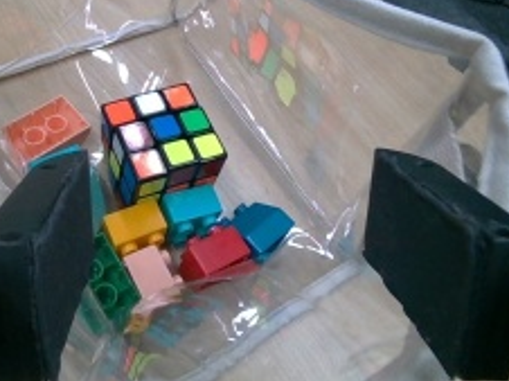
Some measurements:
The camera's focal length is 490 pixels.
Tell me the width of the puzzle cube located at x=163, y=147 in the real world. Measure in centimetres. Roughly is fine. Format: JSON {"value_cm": 7}
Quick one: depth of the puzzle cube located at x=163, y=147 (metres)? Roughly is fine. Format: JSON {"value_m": 0.27}
